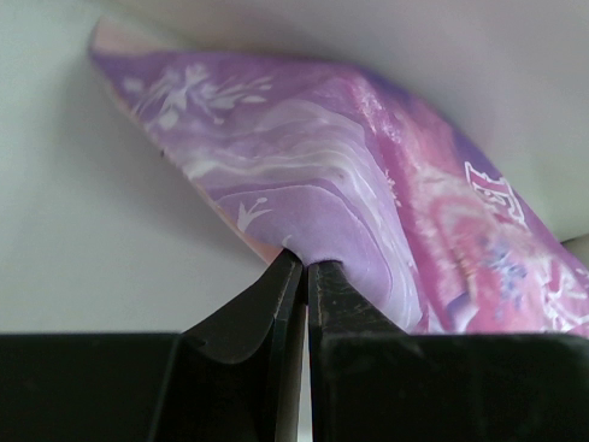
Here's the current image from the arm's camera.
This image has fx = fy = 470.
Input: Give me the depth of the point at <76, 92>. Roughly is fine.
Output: Approximately 39 cm.
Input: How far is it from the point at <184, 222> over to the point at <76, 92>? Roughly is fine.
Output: Estimated: 14 cm.
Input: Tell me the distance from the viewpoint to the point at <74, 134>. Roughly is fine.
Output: 38 cm or so.
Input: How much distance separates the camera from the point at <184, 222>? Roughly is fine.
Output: Depth: 41 cm.
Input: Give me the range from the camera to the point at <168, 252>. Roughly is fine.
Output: About 39 cm.
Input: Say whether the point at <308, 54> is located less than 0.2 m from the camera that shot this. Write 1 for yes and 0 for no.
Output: 0
